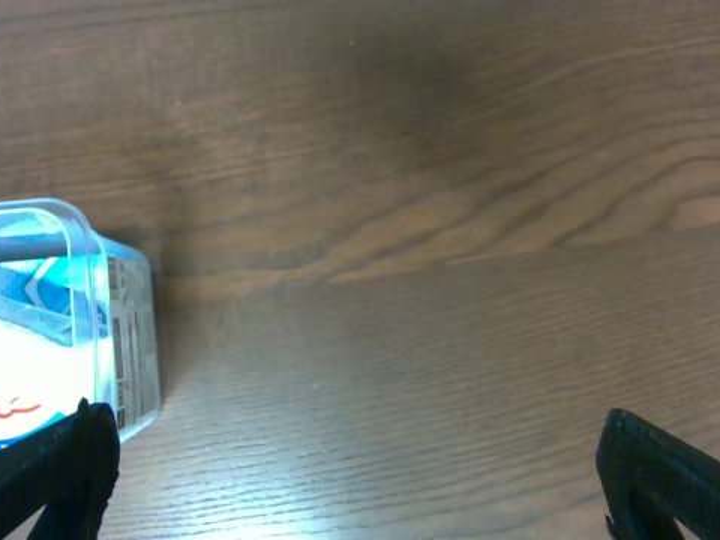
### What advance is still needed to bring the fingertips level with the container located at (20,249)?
17.7 cm

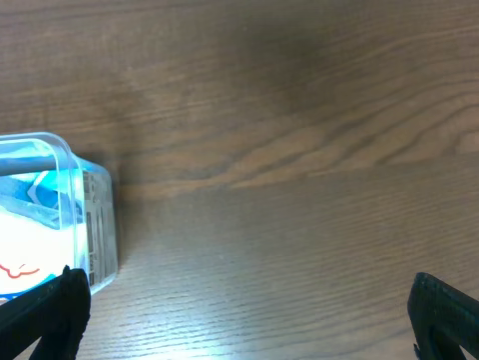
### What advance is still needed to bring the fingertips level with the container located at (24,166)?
17.7 cm

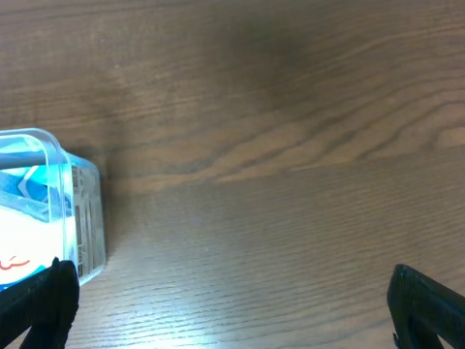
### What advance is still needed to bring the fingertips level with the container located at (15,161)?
17.8 cm

